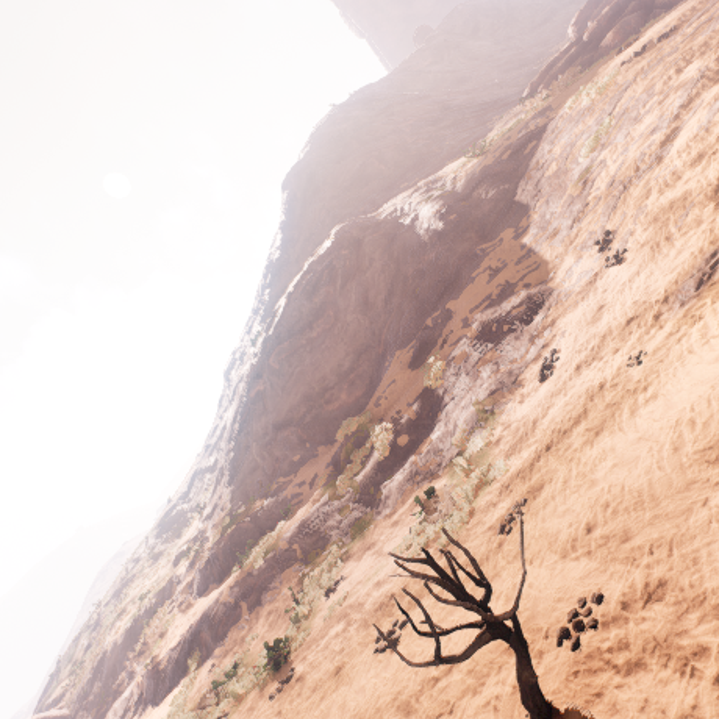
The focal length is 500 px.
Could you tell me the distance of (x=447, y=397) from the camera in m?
13.9

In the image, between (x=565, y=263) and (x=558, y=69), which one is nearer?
(x=565, y=263)

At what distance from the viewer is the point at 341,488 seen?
16.5 m

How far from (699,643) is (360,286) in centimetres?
2132

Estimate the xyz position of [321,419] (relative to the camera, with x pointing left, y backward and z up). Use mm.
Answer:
(1664, -23312, -2767)

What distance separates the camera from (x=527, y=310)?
42.3 ft

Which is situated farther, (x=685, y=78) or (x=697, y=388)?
(x=685, y=78)

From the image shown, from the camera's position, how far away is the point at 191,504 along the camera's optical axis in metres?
40.1

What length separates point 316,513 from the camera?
16.9m

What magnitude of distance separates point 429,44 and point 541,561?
6495cm

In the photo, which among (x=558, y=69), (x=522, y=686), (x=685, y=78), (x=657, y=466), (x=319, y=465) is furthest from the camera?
(x=558, y=69)

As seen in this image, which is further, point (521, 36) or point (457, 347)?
point (521, 36)

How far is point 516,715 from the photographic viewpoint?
4.56 m

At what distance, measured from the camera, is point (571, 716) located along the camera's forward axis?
4.02 m

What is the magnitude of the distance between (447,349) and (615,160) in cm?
679

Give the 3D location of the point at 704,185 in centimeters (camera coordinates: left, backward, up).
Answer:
(-636, -865, 322)

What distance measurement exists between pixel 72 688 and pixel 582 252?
129 feet

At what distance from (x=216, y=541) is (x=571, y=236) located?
1905 centimetres

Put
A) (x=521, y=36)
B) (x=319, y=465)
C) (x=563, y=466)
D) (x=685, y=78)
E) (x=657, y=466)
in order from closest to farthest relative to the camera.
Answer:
(x=657, y=466) → (x=563, y=466) → (x=685, y=78) → (x=319, y=465) → (x=521, y=36)

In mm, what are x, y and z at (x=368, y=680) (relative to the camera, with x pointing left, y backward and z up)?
(-162, -7698, -4937)

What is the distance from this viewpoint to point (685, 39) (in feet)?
41.3

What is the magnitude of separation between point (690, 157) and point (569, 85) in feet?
40.3

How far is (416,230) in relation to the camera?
21.5 meters
